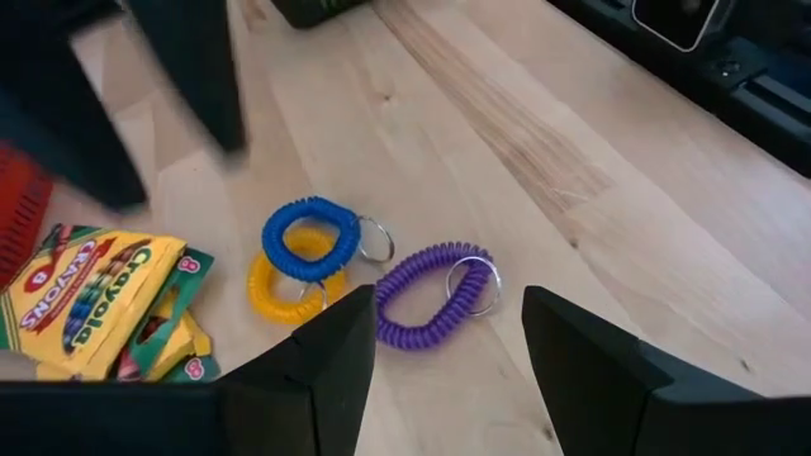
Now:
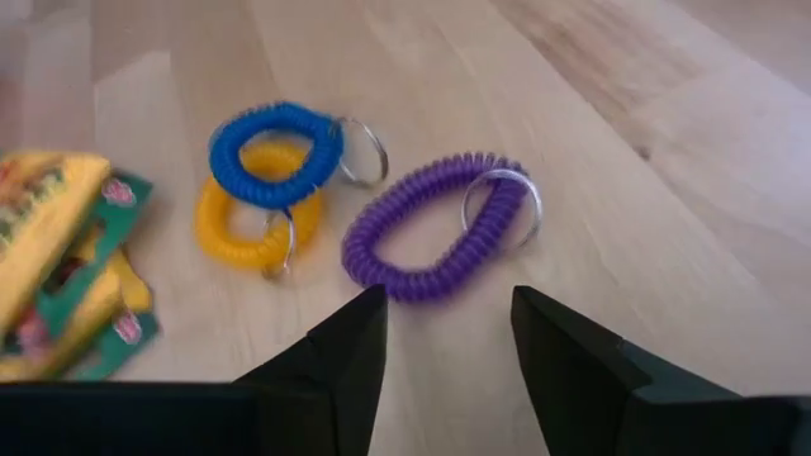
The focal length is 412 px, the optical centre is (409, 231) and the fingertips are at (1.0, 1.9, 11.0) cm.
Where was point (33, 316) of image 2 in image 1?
[127, 360]
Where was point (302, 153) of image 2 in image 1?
[332, 238]
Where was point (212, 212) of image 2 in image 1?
[261, 283]
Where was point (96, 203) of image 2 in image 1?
[172, 274]
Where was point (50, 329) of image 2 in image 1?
[139, 370]
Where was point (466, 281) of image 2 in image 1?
[449, 336]
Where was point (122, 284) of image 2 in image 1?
[192, 335]
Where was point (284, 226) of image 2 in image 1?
[318, 294]
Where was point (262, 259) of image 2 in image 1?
[301, 317]
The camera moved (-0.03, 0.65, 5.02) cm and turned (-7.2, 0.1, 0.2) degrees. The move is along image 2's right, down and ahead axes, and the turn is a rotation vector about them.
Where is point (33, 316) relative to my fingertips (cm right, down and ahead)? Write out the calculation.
Same point in image 1: (127, 360)
Lens distortion: small
With the camera's turn undone = (127, 360) rotated by (7.2, -0.1, -0.2) degrees = (135, 306)
Disparity in x = 135 − 33 = 102 px
Pixels from centre = 135 − 409 = -274 px
Depth = (focal length × move right − pixels from centre × move ahead) / disparity = (412 × (-0.03) − (-274) × 5.02) / 102 = (-12.36 − (-1375.48)) / 102 = 1363.12 / 102 = 13.4 cm
Right of the camera ≈ -12.4 cm
Down from the camera ≈ 2.8 cm
From the fingertips = (right, down, depth) − fingertips = (-12.4, 2.8, 13.4) − (1.0, 1.9, 11.0) = (-13.4, 0.9, 2.4) cm
Between the fingers? no
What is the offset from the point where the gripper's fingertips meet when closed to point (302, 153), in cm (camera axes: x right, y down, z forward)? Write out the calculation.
Same point in image 1: (332, 238)
Lens distortion: small
With the camera's turn undone = (332, 238) rotated by (7.2, -0.1, -0.2) degrees = (331, 186)
Disparity in y = 186 − 153 = 33 px
Pixels from centre = 186 − 231 = -45 px
Depth = (focal length × move down − pixels from centre × move ahead) / disparity = (412 × 0.65 − (-45) × 5.02) / 33 = (267.8 − (-225.9)) / 33 = 493.7 / 33 = 15.0 cm
Right of the camera = (x − centre x) × depth / focal length = (302 − 409) × 15.0 / 412 = -3.9 cm
Down from the camera = (y − centre y) × depth / focal length = (153 − 231) × 15.0 / 412 = -2.8 cm
From the fingertips = (right, down, depth) − fingertips = (-3.9, -2.8, 15.0) − (1.0, 1.9, 11.0) = (-4.9, -4.7, 4.0) cm
Between the fingers? no
